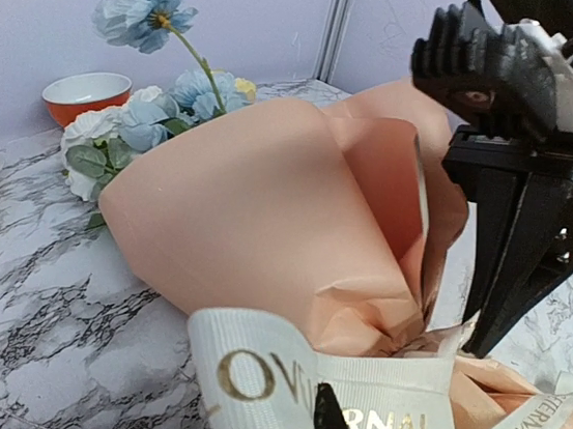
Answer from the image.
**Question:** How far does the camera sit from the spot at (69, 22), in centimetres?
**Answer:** 35.1 cm

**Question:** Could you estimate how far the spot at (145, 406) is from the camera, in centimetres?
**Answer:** 16.6 cm

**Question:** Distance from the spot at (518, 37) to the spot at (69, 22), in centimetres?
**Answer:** 49.0 cm

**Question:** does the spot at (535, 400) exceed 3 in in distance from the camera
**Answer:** Yes

